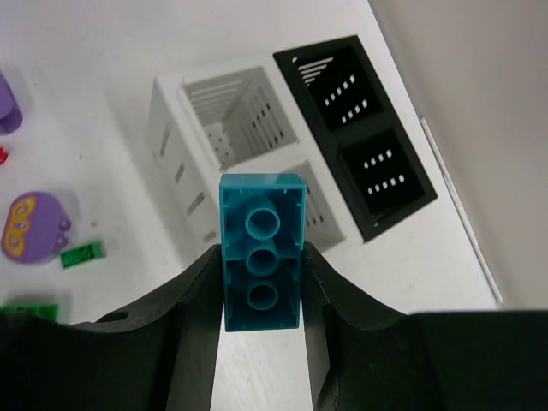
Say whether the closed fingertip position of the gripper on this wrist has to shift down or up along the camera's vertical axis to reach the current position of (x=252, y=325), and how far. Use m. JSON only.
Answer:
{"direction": "down", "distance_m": 0.030}

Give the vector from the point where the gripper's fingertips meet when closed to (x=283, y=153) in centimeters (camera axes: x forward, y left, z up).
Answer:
(13.3, -1.2, 6.4)

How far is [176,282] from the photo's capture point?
0.100 metres

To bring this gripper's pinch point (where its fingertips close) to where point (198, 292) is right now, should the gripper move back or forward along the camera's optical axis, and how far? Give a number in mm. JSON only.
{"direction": "back", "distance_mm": 57}

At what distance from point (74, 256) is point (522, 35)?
57.2cm

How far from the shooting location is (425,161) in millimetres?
532

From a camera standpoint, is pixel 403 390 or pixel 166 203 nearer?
pixel 403 390

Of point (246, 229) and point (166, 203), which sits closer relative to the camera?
point (246, 229)

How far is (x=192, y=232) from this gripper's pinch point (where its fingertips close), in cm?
23.4

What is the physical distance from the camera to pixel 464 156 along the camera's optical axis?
0.538m

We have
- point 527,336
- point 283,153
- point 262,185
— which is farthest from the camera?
point 283,153

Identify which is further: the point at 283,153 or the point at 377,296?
the point at 377,296

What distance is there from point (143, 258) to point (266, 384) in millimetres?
189

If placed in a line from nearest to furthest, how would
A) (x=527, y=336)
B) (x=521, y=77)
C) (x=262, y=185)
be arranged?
(x=527, y=336), (x=262, y=185), (x=521, y=77)

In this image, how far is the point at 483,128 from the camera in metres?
0.498

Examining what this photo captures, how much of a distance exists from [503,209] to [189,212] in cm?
46.9

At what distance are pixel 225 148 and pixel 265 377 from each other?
0.839ft

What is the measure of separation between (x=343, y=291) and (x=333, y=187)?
212mm

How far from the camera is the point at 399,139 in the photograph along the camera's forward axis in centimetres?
34.0

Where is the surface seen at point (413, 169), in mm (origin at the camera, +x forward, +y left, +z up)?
(339, -138, 39)

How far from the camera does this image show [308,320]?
106 millimetres

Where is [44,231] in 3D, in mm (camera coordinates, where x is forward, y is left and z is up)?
(288, 199, -20)

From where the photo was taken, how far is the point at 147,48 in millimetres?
391

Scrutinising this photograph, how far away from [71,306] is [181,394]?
11.57 inches

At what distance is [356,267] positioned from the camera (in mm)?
441

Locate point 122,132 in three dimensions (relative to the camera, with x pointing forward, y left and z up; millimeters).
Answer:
(361, 164, 81)

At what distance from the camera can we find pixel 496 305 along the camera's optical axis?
537mm
